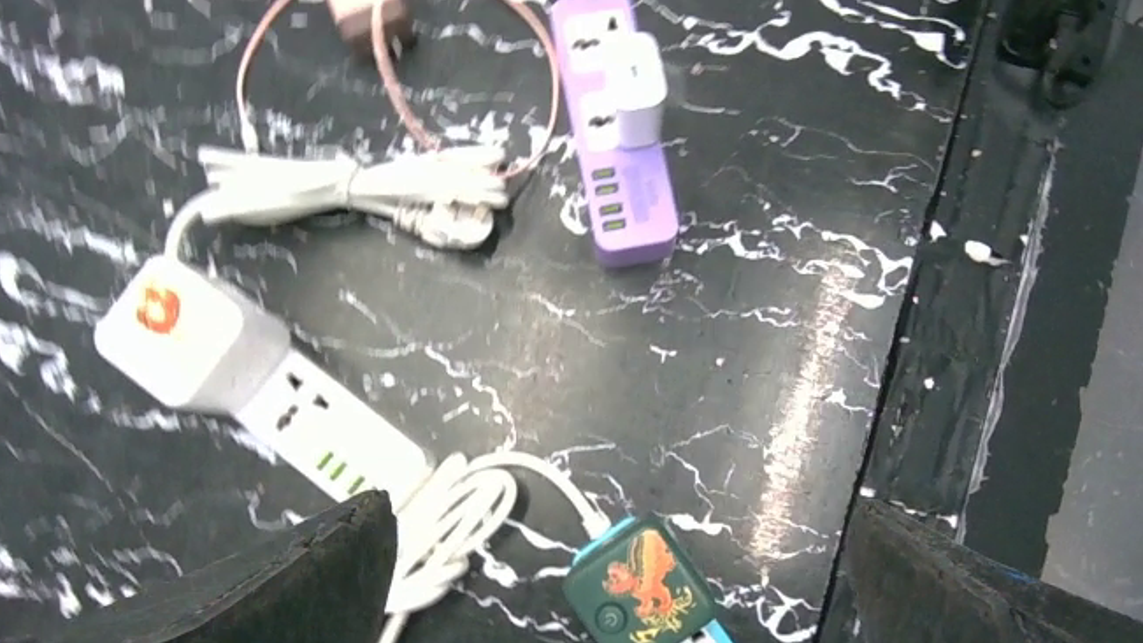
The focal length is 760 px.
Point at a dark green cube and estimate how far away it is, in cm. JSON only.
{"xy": [636, 591], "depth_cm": 35.1}
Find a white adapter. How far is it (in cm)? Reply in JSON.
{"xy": [636, 81], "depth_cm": 39.8}
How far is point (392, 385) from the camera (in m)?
0.450
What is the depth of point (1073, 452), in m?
0.457
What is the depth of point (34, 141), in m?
0.460
